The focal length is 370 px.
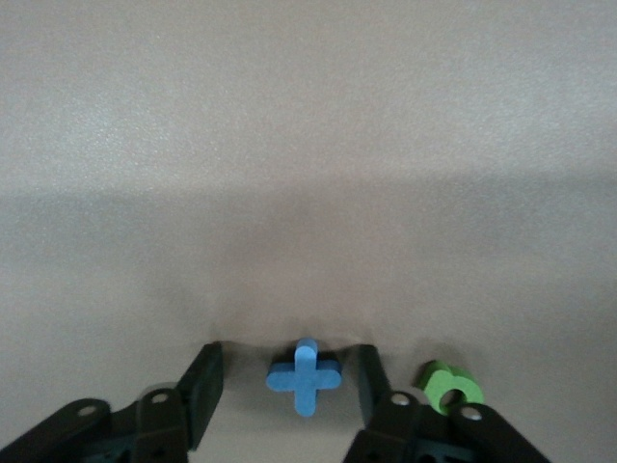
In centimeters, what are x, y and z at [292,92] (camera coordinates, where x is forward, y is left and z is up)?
(13.8, 0.7, 5.3)

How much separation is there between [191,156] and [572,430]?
190 millimetres

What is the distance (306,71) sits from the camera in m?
0.136

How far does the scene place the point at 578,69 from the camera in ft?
0.430

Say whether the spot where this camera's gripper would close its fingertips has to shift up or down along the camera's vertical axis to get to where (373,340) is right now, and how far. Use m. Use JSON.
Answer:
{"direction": "up", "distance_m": 0.020}

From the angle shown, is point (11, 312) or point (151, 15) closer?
point (151, 15)

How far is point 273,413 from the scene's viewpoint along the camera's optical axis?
0.159 metres

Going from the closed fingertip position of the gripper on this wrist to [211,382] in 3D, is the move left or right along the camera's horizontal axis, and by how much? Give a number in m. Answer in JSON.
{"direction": "left", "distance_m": 0.028}

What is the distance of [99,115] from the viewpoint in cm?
14.2

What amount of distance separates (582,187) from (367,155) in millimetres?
81

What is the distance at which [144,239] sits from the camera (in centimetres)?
15.0

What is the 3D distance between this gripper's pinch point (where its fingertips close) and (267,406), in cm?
1.5

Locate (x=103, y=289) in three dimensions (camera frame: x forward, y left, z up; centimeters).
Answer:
(15.4, 8.6, -2.2)

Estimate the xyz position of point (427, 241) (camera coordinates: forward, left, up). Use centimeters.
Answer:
(14.4, -4.5, -0.2)

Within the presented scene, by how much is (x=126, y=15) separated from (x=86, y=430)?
5.44 inches

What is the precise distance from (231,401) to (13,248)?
0.111m

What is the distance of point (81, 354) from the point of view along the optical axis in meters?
0.159

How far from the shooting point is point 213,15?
0.442 feet

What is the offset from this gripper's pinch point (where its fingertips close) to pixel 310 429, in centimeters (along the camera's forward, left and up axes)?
(-0.5, -1.0, -2.1)

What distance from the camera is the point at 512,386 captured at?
151 mm

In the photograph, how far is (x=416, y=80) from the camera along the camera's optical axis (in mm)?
135

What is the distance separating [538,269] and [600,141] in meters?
0.051

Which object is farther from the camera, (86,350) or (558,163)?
(86,350)

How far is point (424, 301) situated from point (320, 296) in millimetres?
41
